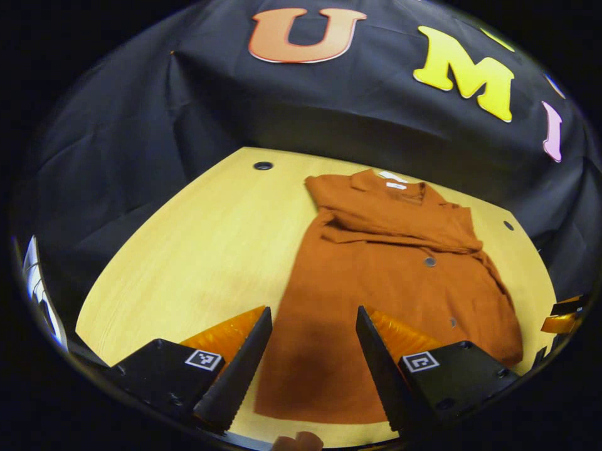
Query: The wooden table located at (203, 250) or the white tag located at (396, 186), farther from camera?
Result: The white tag
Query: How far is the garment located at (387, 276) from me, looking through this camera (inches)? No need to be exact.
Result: 9 in
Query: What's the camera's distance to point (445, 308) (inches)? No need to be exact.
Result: 7 in
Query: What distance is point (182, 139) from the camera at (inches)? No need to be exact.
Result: 21 in
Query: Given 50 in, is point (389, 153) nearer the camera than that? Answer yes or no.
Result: Yes
